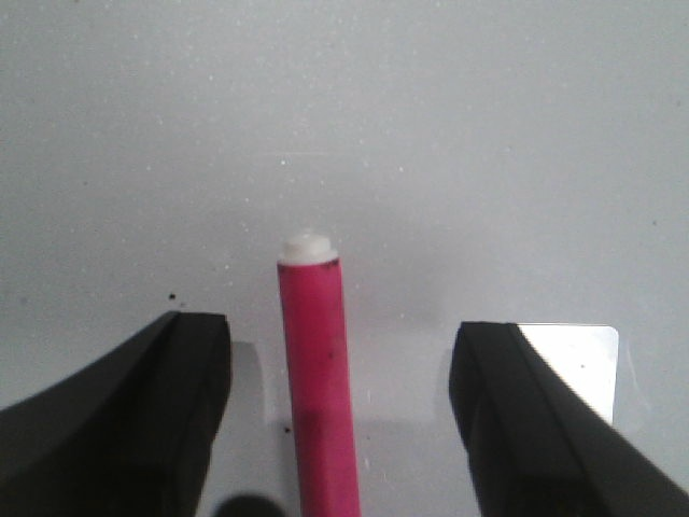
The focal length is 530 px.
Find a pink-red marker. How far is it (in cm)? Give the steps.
Position in the image: (314, 377)
Opposite edges: (289, 378), (349, 373)
Size in pixels = sqrt((349 - 289)^2 + (378 - 373)^2) = 60 px
Actual size: about 1.6 cm
Depth = focal length * actual size / size in pixels = 530 * 1.6 / 60 = 14.1 cm
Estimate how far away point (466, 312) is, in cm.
14.5
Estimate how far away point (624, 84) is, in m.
0.140
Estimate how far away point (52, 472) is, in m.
0.065
